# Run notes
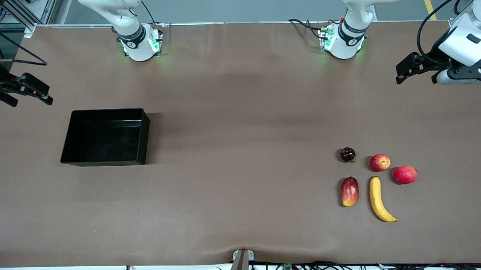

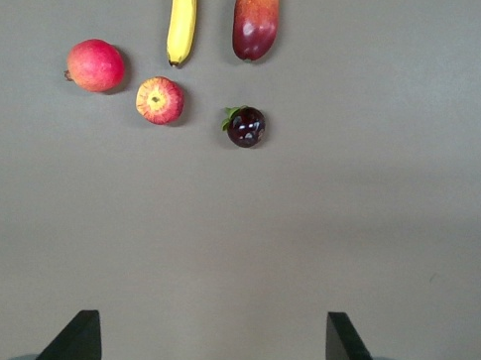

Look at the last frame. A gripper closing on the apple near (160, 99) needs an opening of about 7 cm.
